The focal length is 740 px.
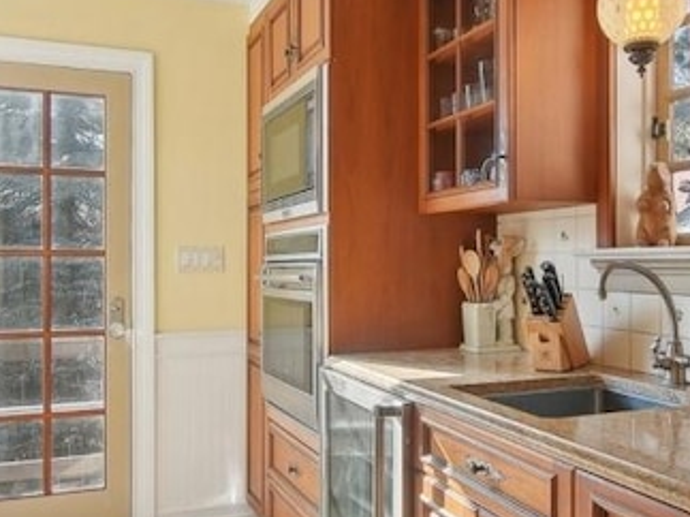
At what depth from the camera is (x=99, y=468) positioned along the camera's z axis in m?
3.44

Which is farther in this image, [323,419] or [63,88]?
[63,88]

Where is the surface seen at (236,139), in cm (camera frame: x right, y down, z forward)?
(-52, -57, 360)

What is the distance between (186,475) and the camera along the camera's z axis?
11.5 ft

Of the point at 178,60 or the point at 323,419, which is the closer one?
the point at 323,419

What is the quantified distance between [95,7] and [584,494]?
3.06m

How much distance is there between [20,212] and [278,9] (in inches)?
56.3

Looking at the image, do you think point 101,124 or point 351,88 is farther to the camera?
point 101,124

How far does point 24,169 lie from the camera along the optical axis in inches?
131

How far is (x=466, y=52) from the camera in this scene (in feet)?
7.65

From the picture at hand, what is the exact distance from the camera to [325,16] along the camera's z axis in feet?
8.26

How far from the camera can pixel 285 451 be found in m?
2.95

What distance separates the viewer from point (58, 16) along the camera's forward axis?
336 centimetres

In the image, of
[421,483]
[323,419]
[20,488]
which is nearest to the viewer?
[421,483]

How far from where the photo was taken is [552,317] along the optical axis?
6.54 ft

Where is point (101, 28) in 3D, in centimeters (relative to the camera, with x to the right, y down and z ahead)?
(-109, -104, 342)

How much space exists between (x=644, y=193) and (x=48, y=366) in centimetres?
263

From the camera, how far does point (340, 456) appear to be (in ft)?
7.62

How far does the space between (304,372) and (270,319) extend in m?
0.49

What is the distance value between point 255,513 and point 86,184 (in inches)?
67.1

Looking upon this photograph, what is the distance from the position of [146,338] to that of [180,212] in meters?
0.60

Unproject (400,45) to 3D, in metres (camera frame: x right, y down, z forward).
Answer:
(0.20, -0.74, 2.56)

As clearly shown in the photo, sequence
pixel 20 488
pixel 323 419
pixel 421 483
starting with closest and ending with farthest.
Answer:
pixel 421 483 → pixel 323 419 → pixel 20 488
